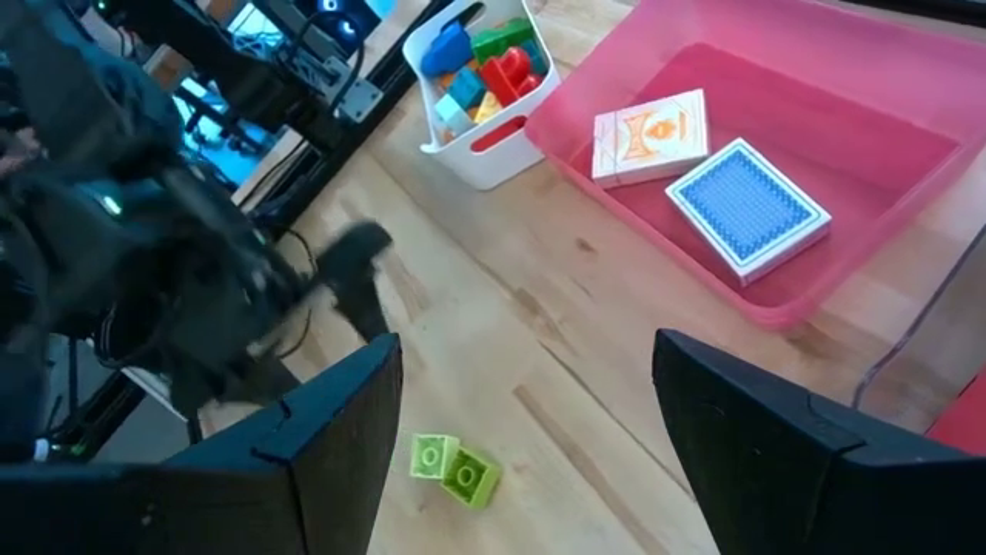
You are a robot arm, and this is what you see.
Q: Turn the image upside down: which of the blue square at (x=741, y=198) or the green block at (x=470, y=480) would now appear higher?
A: the green block
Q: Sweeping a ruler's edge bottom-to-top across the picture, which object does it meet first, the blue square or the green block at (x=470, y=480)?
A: the green block
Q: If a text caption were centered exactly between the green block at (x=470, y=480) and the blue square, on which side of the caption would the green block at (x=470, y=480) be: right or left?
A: left
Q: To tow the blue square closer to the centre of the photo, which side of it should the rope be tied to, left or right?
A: left
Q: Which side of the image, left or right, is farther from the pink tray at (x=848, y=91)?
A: left
